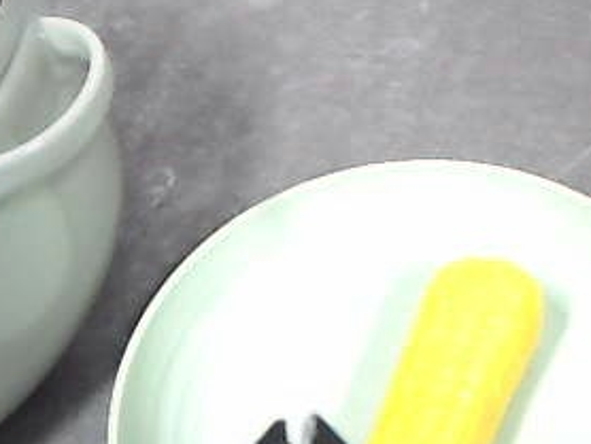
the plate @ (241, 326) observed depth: 357 mm
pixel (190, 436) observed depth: 331 mm
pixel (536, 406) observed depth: 320 mm
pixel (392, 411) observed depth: 289 mm
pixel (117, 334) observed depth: 376 mm
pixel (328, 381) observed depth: 340 mm
